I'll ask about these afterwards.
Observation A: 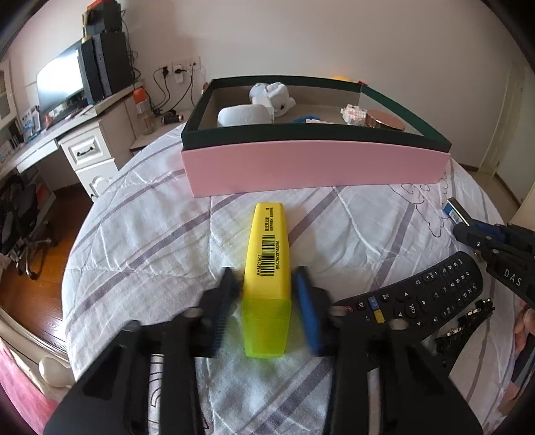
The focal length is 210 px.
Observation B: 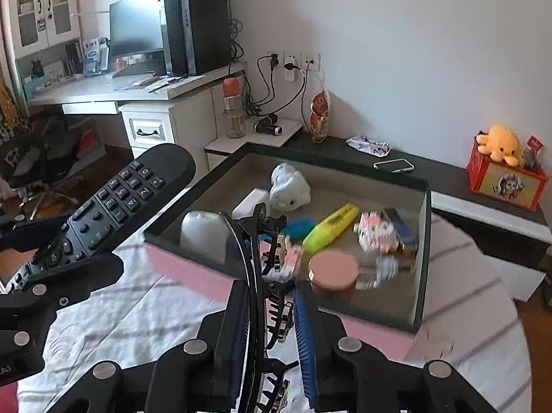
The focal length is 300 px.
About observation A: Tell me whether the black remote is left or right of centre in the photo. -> Right.
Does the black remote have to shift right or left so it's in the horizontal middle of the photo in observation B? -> Right.
